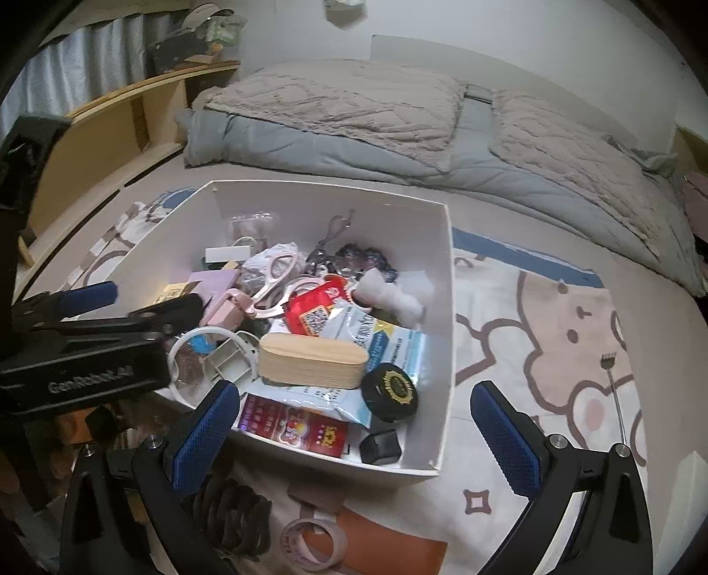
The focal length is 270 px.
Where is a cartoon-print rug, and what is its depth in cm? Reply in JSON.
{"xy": [536, 320], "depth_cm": 31.5}
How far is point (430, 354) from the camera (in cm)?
21.5
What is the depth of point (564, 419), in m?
0.22
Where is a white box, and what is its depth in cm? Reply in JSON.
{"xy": [411, 228], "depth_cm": 29.7}
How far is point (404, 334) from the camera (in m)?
0.25
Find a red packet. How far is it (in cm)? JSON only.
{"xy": [308, 310], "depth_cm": 24.2}
